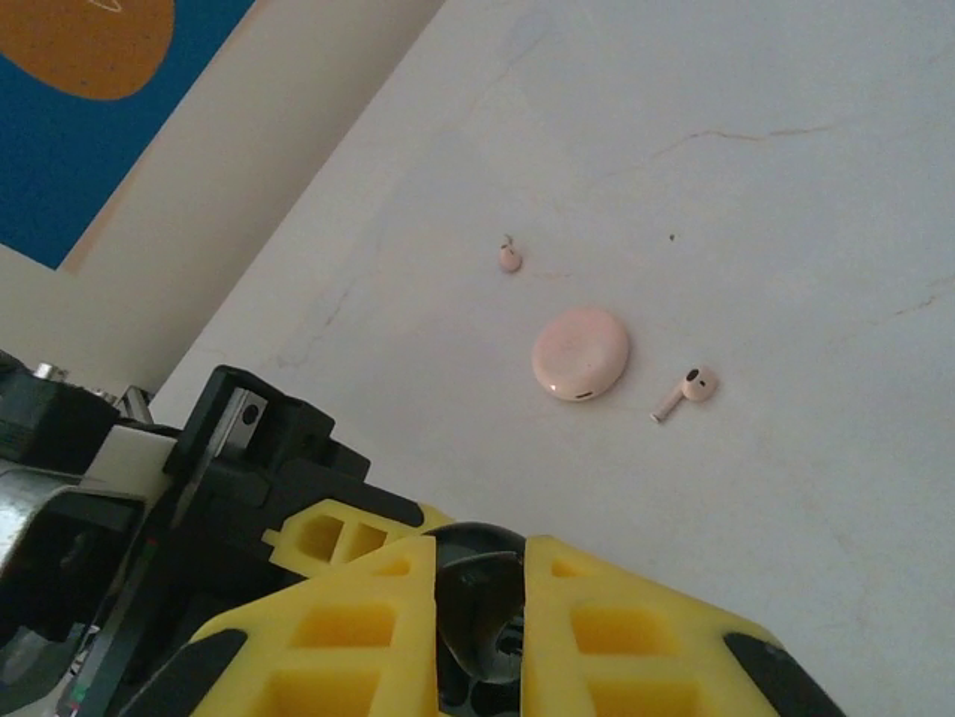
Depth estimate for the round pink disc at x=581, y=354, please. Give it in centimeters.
28.3 cm.

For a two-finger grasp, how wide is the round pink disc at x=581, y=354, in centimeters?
4.9 cm.

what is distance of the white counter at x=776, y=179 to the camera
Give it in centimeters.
28.4 cm.

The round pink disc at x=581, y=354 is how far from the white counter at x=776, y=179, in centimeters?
12.8 cm.

